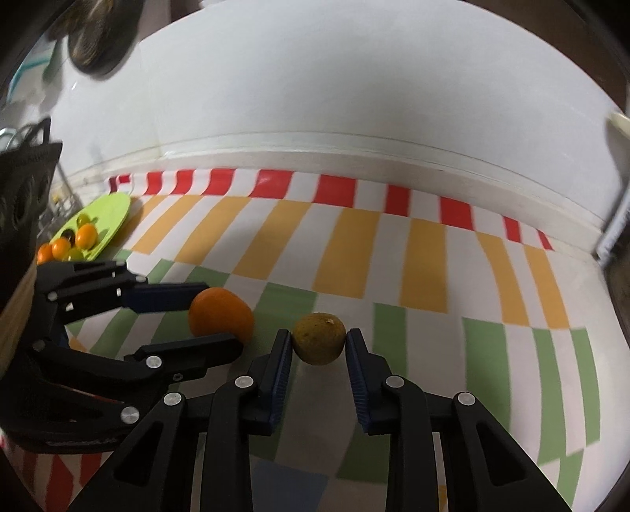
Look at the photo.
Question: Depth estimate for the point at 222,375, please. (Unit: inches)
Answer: 5.1 in

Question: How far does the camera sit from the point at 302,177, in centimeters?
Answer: 26.0 cm

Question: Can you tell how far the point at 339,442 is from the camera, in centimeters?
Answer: 10.5 cm

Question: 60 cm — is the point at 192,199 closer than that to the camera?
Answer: yes

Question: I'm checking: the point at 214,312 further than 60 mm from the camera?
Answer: yes

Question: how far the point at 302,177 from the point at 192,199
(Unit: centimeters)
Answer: 14.2 cm

